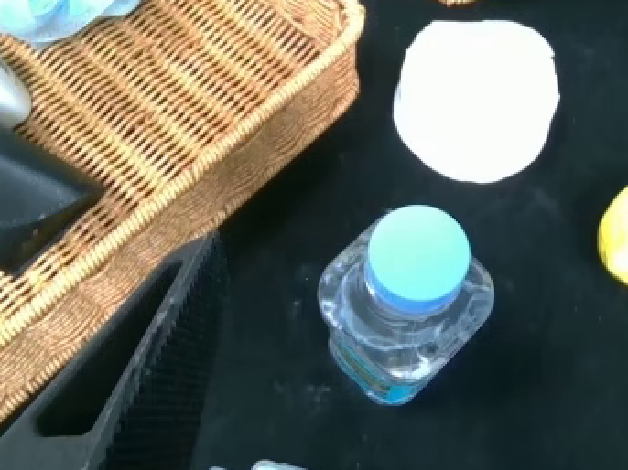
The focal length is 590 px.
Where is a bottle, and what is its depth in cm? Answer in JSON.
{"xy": [405, 286], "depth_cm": 17.7}
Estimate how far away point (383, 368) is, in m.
0.220
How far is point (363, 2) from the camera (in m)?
0.406
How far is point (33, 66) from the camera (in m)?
0.350
